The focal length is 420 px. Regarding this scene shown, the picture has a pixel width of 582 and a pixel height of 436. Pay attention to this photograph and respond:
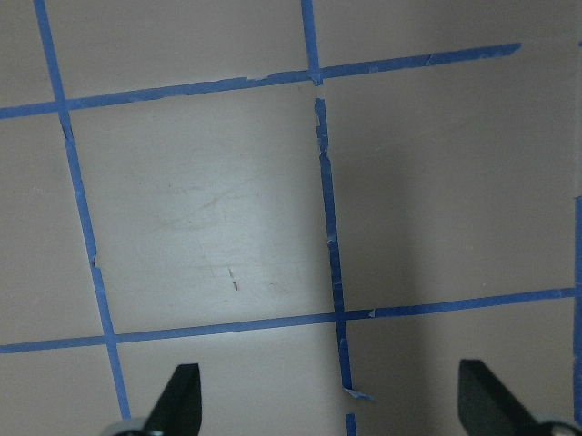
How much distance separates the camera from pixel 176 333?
439mm

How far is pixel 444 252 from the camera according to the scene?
0.417 meters

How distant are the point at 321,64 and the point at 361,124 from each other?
6.6 centimetres

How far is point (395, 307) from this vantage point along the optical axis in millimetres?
429

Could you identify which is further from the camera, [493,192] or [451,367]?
[451,367]

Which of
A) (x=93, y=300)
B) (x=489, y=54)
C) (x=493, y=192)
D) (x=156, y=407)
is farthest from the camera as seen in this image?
(x=93, y=300)

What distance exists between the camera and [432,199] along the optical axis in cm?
40.7

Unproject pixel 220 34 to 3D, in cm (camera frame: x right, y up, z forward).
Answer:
(-6.6, 16.7, 38.1)

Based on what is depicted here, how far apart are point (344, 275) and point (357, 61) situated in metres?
0.205

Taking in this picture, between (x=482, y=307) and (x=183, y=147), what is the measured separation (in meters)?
0.337

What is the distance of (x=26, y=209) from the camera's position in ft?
1.363

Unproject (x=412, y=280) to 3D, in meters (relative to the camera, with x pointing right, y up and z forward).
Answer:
(0.119, -0.061, 0.423)

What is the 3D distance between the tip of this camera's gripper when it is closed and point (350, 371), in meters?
0.305

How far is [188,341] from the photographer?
1.445ft

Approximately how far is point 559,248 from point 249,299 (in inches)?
12.27

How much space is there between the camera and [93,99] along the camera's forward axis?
0.394 metres

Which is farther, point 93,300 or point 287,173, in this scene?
point 93,300

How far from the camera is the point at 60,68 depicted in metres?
0.389

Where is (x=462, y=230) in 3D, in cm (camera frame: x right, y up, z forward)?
(16.5, -1.0, 41.2)

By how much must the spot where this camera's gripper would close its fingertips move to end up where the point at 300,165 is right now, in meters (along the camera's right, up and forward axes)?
(-0.006, 0.109, 0.242)

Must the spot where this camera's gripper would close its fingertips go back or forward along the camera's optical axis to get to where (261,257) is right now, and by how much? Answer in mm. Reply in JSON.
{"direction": "forward", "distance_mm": 261}

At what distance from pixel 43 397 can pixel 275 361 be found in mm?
257

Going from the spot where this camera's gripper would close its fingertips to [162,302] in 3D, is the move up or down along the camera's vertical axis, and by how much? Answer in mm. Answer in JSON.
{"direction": "down", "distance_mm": 28}

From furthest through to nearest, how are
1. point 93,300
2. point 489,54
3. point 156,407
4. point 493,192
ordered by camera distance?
point 93,300 > point 493,192 > point 489,54 > point 156,407

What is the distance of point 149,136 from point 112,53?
0.081m

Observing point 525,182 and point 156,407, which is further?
point 525,182

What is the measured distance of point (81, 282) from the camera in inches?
16.91
